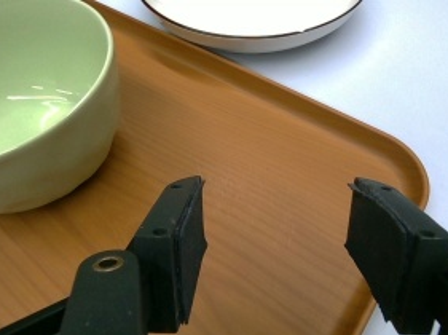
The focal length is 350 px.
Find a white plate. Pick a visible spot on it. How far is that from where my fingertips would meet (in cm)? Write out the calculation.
Where the fingertips would meet: pixel (273, 211), depth ≈ 11.2 cm
White plate: pixel (233, 26), depth ≈ 26.4 cm
Forward = object depth - fingertip depth = 26.4 - 11.2 = 15.2 cm
Right of the fingertips ≈ -1.9 cm
Down from the fingertips ≈ -13.2 cm
Distance = √(forward² + right² + down²) = √(15.2² + (-1.9)² + (-13.2)²) = 20.2 cm
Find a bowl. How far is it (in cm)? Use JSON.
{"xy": [13, 74], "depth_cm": 20.5}
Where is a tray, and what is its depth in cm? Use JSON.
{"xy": [216, 123], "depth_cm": 21.6}
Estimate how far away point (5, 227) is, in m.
0.18
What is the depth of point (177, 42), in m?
0.24
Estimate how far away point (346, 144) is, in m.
0.20
